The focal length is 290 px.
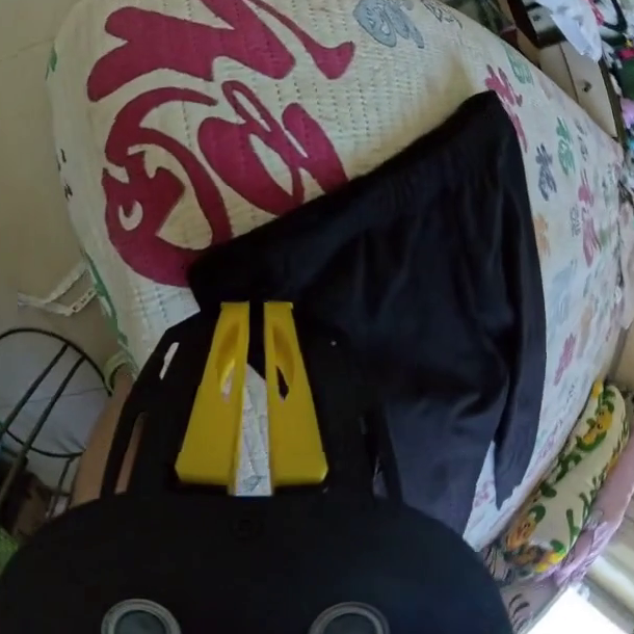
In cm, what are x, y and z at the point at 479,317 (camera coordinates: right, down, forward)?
(12.8, 0.2, 21.5)

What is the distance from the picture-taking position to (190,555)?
3.9cm

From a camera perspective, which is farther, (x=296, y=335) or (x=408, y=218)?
(x=408, y=218)

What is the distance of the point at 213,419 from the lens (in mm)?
71

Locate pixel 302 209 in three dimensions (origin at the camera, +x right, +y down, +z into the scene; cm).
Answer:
(-0.5, -4.9, 12.8)

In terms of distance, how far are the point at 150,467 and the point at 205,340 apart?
4.7 centimetres

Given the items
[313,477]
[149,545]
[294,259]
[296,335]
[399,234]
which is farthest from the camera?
[399,234]

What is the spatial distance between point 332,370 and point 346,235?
3.10 inches

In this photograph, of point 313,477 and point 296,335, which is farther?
point 296,335

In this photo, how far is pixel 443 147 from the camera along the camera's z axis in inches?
5.98

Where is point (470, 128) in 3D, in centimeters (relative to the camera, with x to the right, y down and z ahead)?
(10.7, -11.7, 15.5)

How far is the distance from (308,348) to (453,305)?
0.475 ft

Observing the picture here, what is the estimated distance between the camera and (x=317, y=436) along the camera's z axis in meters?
0.072

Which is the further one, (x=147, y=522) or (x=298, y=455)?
(x=298, y=455)

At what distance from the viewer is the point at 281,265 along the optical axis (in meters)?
0.129

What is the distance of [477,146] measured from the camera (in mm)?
162

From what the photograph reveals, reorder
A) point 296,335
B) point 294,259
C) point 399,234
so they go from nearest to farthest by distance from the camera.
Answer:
point 296,335 < point 294,259 < point 399,234

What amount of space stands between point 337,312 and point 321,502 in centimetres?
11.0

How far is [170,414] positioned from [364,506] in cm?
5.3

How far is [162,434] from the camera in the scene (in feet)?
0.209

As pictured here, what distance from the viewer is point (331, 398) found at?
3.25 inches

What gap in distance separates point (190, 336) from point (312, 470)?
59mm

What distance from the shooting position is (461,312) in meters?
0.205
